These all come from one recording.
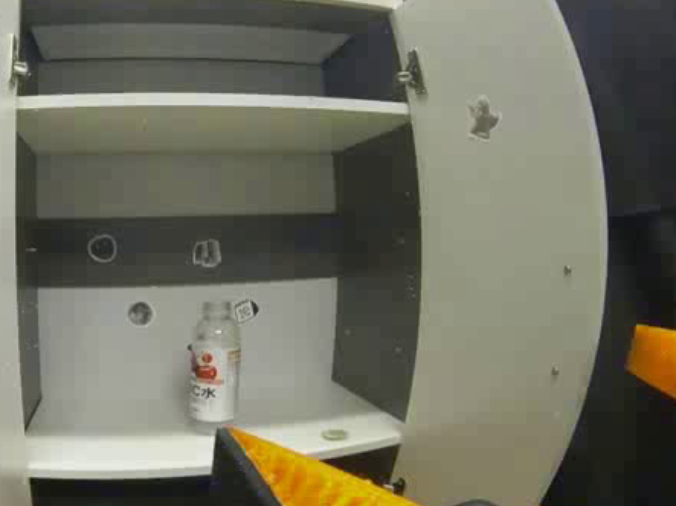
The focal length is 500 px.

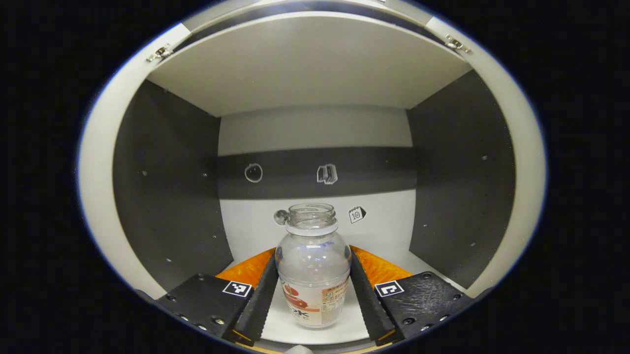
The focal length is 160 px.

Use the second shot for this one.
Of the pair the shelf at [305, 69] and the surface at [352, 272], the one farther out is the shelf at [305, 69].
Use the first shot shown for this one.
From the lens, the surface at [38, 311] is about 23.1 inches away.
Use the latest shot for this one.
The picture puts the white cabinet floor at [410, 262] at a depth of 10.7 inches.
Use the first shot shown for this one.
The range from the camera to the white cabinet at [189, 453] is 19.7 inches.
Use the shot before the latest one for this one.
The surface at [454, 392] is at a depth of 20.0 inches.
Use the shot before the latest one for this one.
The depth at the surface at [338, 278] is 31.4 inches.
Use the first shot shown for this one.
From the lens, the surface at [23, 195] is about 18.6 inches away.
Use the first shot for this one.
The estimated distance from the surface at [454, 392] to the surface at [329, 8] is 20.0 inches.
